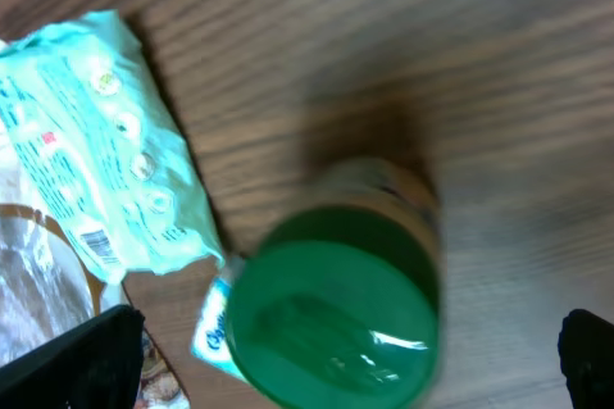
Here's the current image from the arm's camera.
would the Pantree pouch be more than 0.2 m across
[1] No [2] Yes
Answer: 1
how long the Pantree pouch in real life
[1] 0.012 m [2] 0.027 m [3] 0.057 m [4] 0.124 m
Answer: 4
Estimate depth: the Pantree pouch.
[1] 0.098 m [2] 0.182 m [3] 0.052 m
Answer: 2
